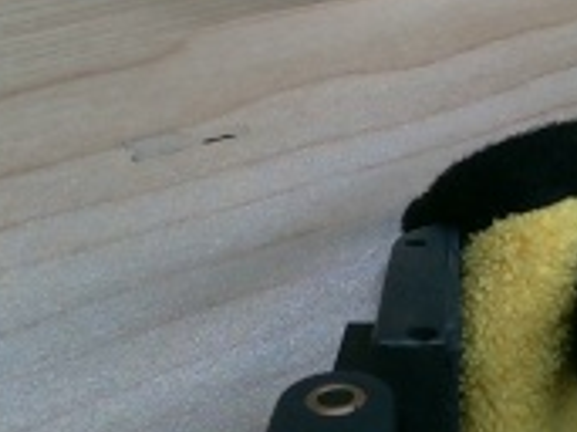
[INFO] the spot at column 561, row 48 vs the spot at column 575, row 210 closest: the spot at column 575, row 210
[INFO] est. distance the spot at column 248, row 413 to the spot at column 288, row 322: 1.5 cm
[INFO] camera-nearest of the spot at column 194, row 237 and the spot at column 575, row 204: the spot at column 575, row 204
